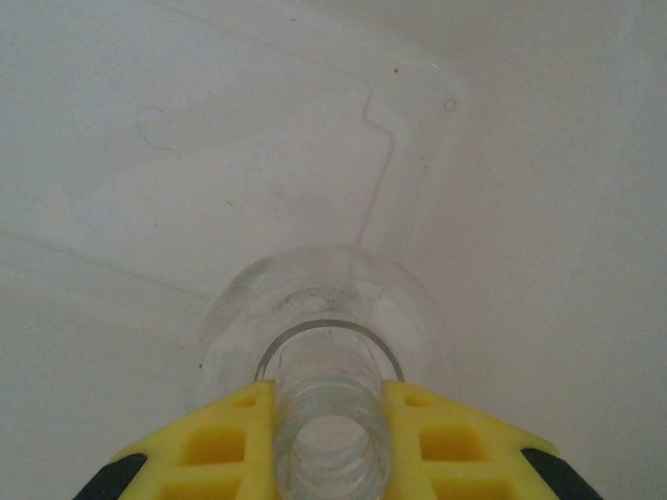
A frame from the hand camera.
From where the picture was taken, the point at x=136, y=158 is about 21.1 centimeters away.
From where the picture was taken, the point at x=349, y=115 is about 21.7 centimeters away.
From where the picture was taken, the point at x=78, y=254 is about 21.5 centimeters away.
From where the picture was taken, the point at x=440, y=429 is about 6.9 centimeters away.
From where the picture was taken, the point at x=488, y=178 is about 22.5 centimeters away.
